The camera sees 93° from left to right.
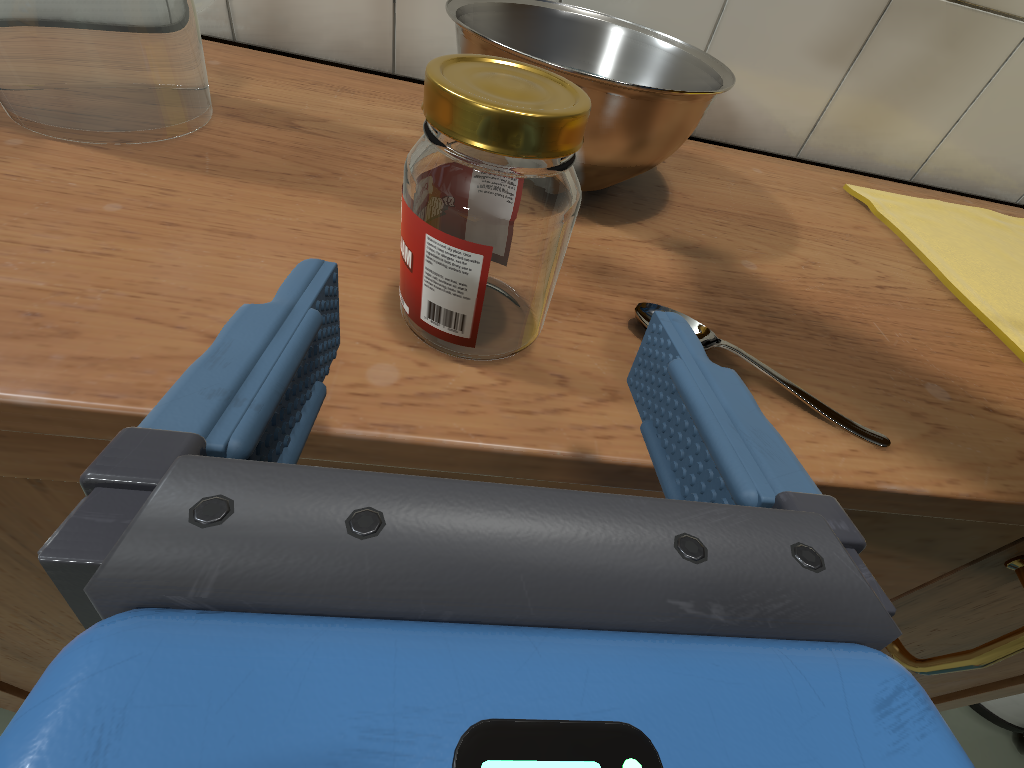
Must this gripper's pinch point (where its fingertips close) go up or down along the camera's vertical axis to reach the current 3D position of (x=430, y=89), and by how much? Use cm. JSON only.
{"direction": "up", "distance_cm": 7.9}

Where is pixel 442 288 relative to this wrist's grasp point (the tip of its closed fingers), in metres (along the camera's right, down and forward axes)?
(-0.023, -0.020, 0.042)

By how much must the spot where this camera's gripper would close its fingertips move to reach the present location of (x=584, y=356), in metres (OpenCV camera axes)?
(0.041, 0.004, 0.089)

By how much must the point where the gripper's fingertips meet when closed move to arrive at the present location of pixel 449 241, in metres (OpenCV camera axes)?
(-0.018, -0.034, 0.026)

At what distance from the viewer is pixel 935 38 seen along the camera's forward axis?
451 millimetres

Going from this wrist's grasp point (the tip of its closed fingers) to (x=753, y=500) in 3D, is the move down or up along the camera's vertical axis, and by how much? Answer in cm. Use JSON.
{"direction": "down", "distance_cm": 4.0}

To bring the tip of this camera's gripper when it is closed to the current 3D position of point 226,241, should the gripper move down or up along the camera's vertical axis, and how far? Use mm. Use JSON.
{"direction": "up", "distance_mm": 55}

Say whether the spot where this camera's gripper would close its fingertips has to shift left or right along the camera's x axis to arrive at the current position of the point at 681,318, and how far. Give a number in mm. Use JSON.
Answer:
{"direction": "right", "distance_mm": 57}

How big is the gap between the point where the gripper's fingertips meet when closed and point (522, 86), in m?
0.09

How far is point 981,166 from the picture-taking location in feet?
1.77

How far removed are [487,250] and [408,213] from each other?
3.6cm

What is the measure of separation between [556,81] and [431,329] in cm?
10.9

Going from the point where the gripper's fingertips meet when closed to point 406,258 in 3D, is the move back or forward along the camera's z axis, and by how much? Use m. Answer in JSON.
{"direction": "forward", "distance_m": 0.049}

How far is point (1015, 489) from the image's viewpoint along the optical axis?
23.4 centimetres

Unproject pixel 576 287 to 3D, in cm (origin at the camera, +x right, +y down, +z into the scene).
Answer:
(3.7, -5.6, 28.1)

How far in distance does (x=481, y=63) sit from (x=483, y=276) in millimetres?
79

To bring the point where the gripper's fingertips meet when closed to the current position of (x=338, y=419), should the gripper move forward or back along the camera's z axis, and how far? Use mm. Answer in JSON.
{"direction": "forward", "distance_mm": 36}

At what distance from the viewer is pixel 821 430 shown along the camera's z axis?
237mm

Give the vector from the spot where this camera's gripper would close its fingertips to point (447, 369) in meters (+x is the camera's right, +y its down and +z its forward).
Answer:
(-0.024, 0.012, 0.065)

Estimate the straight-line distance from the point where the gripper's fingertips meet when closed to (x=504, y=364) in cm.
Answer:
7.5
